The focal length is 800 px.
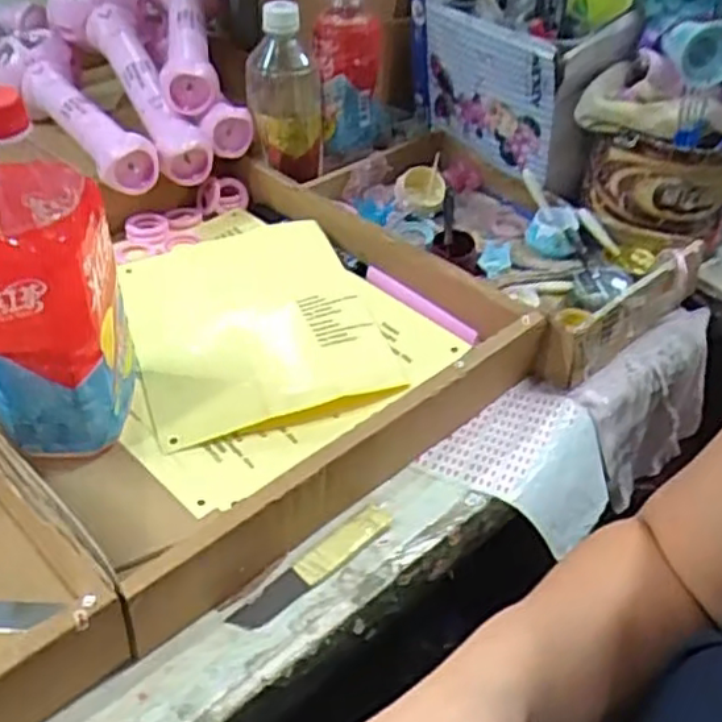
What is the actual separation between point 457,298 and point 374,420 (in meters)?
0.171

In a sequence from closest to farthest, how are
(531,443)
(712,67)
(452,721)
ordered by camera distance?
1. (452,721)
2. (531,443)
3. (712,67)

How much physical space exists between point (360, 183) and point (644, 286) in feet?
0.908

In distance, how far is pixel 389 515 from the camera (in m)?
0.486

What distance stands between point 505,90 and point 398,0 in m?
0.155

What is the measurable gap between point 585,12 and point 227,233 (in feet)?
1.209

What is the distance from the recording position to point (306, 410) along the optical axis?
53.1 cm

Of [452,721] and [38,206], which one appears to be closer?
[452,721]

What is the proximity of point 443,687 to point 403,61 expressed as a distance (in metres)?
0.684

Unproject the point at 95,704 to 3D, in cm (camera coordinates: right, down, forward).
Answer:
(-13.0, 16.7, 38.7)

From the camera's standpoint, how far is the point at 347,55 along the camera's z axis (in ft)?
2.365

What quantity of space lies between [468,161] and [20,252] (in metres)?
0.509

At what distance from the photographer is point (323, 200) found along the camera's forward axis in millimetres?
703

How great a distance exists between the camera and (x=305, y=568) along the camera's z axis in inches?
17.93

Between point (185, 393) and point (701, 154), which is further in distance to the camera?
point (701, 154)

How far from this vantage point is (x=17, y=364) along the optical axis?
445mm

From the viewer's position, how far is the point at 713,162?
0.661 metres

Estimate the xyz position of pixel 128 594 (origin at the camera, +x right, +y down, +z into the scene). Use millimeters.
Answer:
(-110, 110, 374)

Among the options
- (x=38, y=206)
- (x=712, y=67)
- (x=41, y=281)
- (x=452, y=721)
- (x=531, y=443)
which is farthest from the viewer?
(x=712, y=67)

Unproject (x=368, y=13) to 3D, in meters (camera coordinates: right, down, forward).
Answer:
(0.007, -0.328, 0.748)

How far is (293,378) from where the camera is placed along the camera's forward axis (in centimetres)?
54.9

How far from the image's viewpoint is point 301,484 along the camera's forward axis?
434mm

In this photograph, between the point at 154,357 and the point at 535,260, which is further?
the point at 535,260
